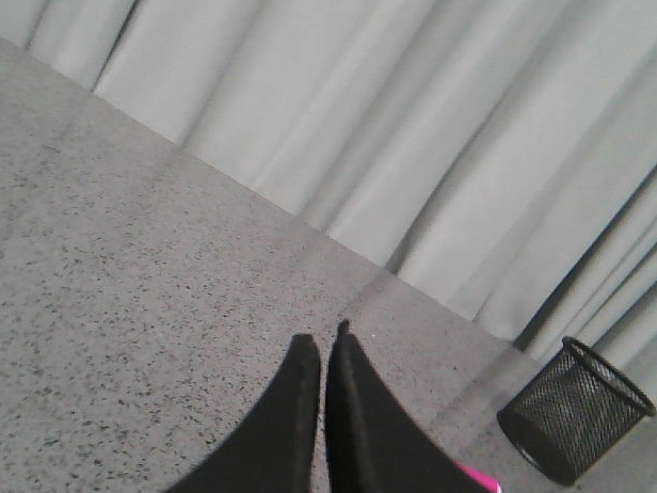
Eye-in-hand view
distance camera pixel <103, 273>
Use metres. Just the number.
0.312

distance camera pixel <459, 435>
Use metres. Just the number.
0.418

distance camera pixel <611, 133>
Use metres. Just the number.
0.661

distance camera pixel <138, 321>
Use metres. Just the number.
0.296

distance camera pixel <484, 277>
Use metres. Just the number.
0.696

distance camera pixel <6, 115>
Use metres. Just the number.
0.401

